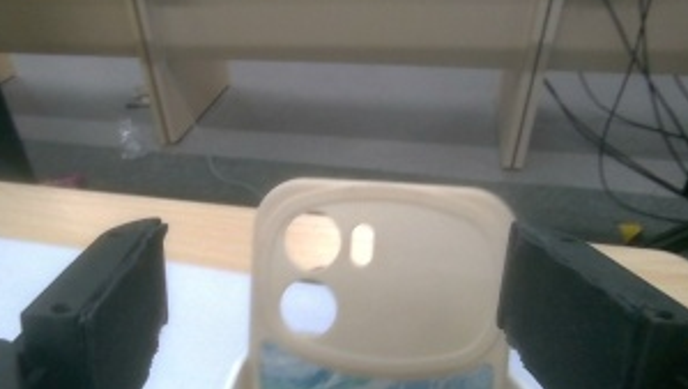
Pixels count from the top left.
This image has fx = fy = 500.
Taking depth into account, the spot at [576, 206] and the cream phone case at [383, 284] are 155.0 cm apart.
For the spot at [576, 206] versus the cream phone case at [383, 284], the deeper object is the spot at [576, 206].
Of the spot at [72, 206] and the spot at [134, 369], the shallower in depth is the spot at [134, 369].
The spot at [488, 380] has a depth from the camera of 15.4 cm.
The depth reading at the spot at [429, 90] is 223.8 cm.
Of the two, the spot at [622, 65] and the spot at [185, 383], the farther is the spot at [622, 65].
